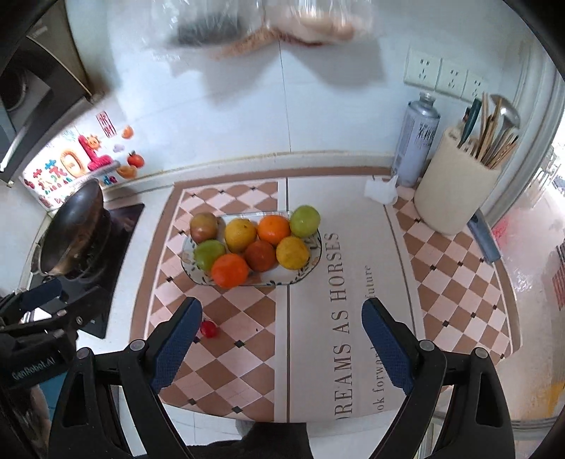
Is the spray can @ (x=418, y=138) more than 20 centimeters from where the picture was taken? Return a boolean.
True
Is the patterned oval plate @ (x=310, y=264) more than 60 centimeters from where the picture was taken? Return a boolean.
False
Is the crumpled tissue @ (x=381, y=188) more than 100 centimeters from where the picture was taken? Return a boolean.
False
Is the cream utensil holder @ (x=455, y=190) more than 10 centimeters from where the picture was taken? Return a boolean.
True
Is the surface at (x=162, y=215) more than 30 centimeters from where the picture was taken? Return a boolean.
True
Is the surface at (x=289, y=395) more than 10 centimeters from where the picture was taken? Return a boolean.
True
